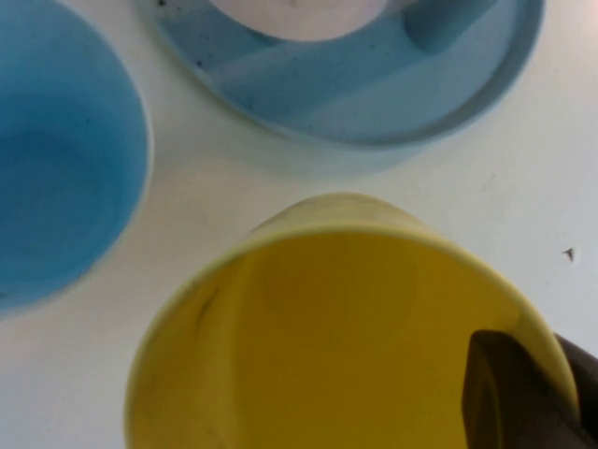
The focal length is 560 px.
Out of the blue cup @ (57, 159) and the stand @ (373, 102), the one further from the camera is the stand.
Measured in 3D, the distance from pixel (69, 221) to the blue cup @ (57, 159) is 1.0 in.
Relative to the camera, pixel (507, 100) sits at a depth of 11.5 in.
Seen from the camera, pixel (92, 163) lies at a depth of 9.5 in.
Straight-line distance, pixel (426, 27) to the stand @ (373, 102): 1.6 in.
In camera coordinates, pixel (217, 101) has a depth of 10.3 in.
